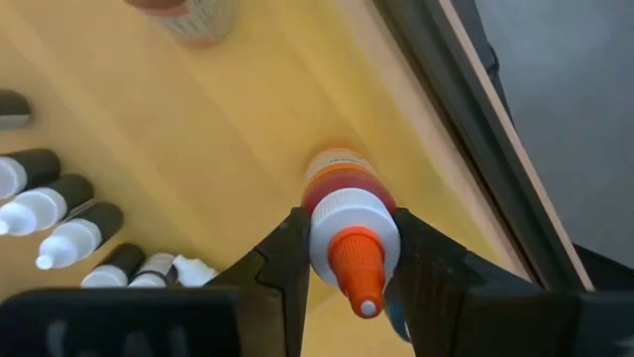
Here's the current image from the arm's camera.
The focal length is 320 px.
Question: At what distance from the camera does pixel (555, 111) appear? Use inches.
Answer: Approximately 46.4 in.

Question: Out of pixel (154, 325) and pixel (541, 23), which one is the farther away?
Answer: Pixel (541, 23).

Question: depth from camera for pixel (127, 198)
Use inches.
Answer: Approximately 6.8 in.

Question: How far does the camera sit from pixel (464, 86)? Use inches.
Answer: Approximately 6.6 in.

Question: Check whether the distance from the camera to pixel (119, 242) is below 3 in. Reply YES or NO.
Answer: NO.

